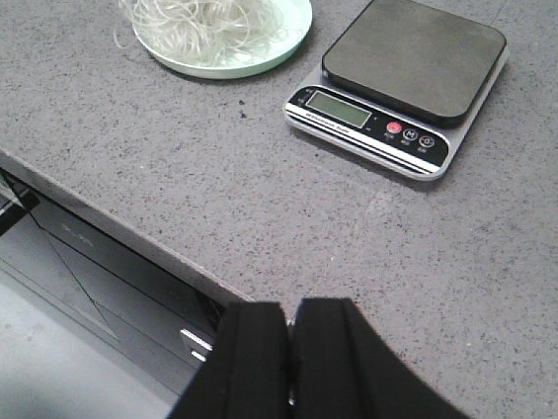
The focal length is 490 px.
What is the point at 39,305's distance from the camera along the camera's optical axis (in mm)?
1231

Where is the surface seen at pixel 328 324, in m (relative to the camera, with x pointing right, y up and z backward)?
(0.011, -0.026, -0.112)

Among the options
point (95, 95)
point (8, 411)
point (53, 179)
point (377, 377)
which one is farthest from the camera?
point (8, 411)

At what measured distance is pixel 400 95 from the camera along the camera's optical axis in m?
0.410

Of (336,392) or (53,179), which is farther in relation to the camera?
(53,179)

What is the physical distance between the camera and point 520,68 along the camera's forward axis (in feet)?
1.601

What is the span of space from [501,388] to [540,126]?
0.816ft

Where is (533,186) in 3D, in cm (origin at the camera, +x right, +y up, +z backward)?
(20.8, 1.9, -40.1)

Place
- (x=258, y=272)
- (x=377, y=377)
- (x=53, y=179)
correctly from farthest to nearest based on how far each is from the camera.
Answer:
(x=53, y=179) > (x=258, y=272) > (x=377, y=377)

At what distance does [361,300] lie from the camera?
340mm

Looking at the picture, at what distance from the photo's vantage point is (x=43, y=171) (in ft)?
1.317

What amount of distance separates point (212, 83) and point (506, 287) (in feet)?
1.019

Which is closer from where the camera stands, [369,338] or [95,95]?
[369,338]

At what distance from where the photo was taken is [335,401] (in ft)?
0.292

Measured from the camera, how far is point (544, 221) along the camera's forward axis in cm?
38.1

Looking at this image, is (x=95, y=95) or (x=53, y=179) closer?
(x=53, y=179)

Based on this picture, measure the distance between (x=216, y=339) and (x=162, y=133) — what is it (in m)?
0.345

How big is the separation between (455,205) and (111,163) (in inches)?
11.17

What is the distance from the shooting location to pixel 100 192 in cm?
39.1

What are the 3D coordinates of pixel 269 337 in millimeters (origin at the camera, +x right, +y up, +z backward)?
(-2, -28, -108)

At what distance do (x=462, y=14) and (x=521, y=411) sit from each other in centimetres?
42.1

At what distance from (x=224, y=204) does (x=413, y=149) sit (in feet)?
0.518

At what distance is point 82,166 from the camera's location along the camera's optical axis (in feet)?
1.329
